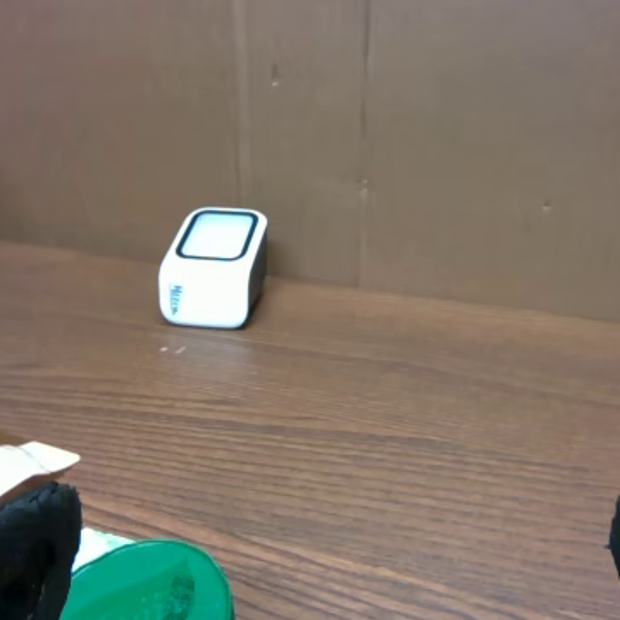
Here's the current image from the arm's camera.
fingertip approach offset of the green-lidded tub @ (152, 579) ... 6.8 centimetres
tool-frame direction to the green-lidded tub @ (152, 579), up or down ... Down
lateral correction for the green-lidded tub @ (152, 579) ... Left
